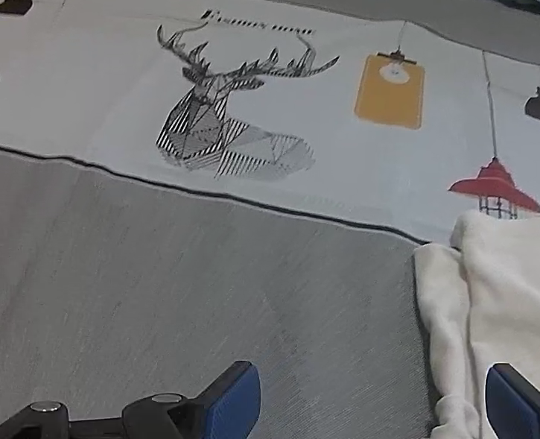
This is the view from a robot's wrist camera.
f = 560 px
Q: Let me know the depth of pixel 229,100. Use cm.
A: 49.4
Q: Let me know the depth of pixel 21,54. Use cm.
A: 53.0
Q: Let me know the depth of pixel 491,175. Use cm.
A: 44.8
